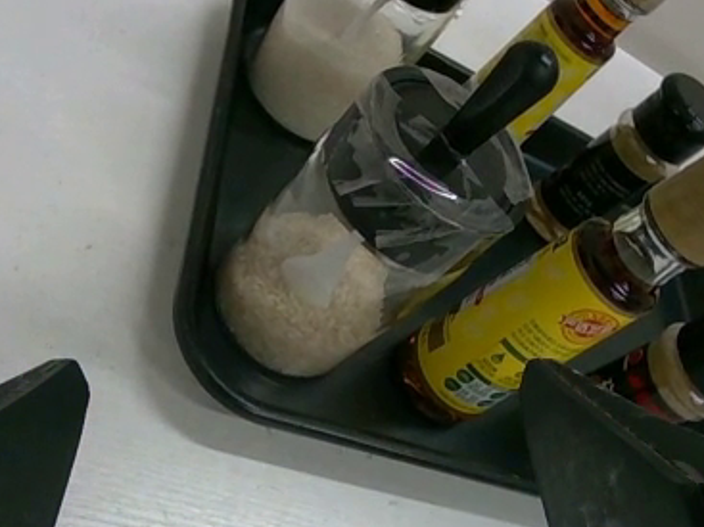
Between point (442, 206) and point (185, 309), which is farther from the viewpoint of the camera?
point (185, 309)

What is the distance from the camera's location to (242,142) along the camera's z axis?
33.7 cm

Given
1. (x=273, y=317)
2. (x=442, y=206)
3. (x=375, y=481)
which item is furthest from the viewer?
(x=375, y=481)

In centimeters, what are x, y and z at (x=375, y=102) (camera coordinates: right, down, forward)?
(0.6, -4.6, 21.6)

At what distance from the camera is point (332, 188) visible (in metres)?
0.224

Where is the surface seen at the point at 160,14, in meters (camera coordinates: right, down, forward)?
(-0.090, -0.116, 0.350)

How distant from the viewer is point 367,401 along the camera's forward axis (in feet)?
0.989

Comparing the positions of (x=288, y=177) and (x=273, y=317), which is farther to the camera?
(x=288, y=177)

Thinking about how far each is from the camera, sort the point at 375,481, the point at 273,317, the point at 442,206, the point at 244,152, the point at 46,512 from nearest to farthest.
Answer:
the point at 46,512 < the point at 442,206 < the point at 273,317 < the point at 375,481 < the point at 244,152

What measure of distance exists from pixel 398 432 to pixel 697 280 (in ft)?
0.903

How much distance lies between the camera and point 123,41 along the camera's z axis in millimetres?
329

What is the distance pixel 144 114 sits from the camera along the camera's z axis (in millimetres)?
314

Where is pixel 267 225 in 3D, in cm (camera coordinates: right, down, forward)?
(-2.9, -1.3, 26.0)

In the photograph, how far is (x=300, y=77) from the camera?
13.10 inches

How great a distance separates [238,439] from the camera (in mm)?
263

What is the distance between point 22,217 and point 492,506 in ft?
0.713

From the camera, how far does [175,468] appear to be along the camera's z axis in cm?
24.4

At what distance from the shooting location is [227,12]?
0.376 m

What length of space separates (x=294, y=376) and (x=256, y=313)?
0.116 ft

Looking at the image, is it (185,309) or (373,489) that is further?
(373,489)

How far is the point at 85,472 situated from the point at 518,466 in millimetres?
188

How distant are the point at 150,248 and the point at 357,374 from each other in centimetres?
9.7

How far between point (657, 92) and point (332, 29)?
16.7cm
